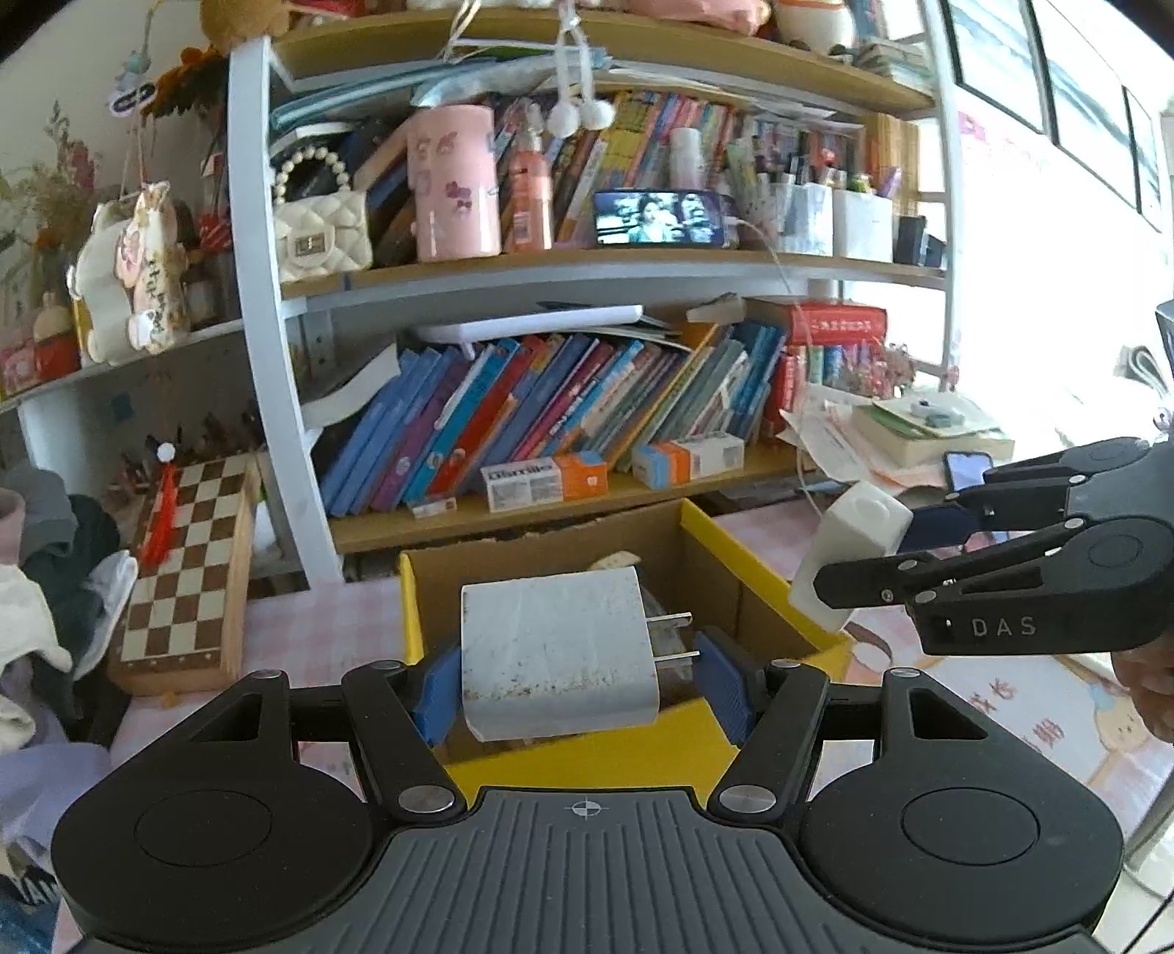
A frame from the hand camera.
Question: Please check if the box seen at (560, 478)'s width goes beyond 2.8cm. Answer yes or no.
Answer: yes

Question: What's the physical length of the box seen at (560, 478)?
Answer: My estimate is 146mm.

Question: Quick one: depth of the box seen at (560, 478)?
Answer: Around 647mm.

